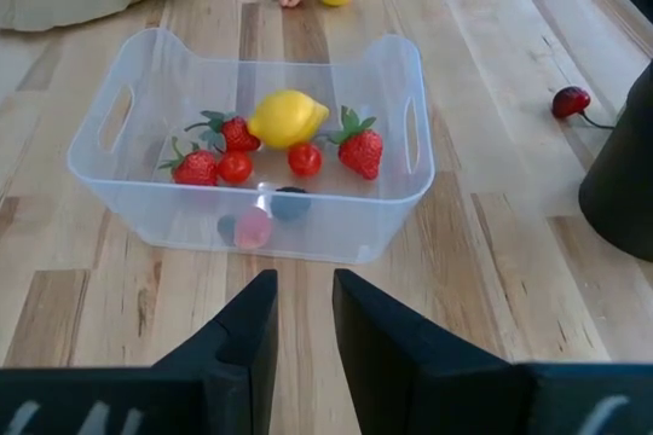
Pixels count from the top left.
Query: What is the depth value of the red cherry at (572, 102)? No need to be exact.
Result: 32 cm.
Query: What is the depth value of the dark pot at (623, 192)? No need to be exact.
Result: 24 cm.
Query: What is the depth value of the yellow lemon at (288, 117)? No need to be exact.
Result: 28 cm.
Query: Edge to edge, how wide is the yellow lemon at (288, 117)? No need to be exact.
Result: 5 cm.
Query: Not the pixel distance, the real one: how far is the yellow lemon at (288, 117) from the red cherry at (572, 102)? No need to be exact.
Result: 23 cm.
